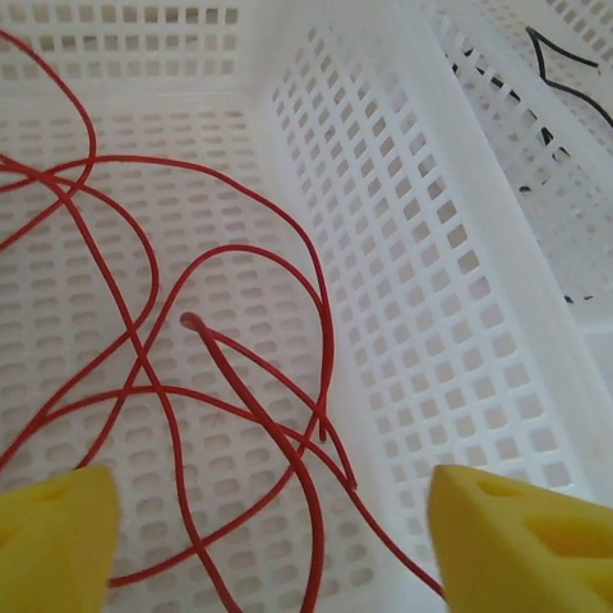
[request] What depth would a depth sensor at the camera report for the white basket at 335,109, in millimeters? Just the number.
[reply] 237
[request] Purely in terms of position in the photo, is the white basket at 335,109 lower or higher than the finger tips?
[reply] higher
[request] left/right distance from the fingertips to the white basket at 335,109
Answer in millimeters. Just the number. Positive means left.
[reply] -31
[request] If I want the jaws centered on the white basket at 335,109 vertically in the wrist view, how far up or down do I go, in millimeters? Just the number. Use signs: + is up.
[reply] 53
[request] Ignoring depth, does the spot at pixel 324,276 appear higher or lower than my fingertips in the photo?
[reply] higher
